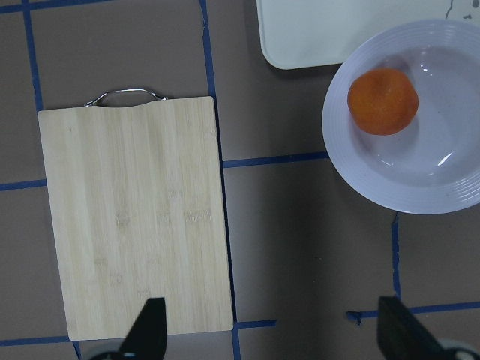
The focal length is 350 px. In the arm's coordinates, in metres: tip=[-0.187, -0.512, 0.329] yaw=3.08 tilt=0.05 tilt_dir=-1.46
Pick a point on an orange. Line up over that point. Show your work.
Orange: at (382, 101)
Spot straight below the gripper: (254, 206)
Gap right in the picture: about 0.152 m
Gap up in the picture: about 0.132 m
Picture right, in the arm's axes = (cos(yaw), sin(yaw)) = (cos(3.08), sin(3.08)) = (-0.998, 0.062)
Picture up, in the arm's axes = (-sin(yaw), cos(yaw)) = (-0.062, -0.998)
Move = gap right * picture right + gap up * picture up = 0.152 * (-0.998, 0.062) + 0.132 * (-0.062, -0.998) = (-0.160, -0.122) m
New position = tip + move = (-0.187, -0.512) + (-0.160, -0.122) = (-0.347, -0.634) m
Length of the move = sqrt((-0.160)^2 + (-0.122)^2) = 0.201 m
Lined up before moving (within 0.02 m)? 0.201 >= 0.02, so no
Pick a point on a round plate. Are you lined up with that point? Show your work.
Round plate: at (422, 169)
Spot straight below the gripper: (254, 206)
Gap right in the picture: about 0.231 m
Gap up in the picture: about 0.048 m
Picture right, in the arm's axes = (cos(yaw), sin(yaw)) = (cos(3.08), sin(3.08)) = (-0.998, 0.062)
Picture up, in the arm's axes = (-sin(yaw), cos(yaw)) = (-0.062, -0.998)
Move = gap right * picture right + gap up * picture up = 0.231 * (-0.998, 0.062) + 0.048 * (-0.062, -0.998) = (-0.234, -0.034) m
New position = tip + move = (-0.187, -0.512) + (-0.234, -0.034) = (-0.421, -0.546) m
Length of the move = sqrt((-0.234)^2 + (-0.034)^2) = 0.236 m
Lined up (within 0.02 m)? 0.236 >= 0.02, so no
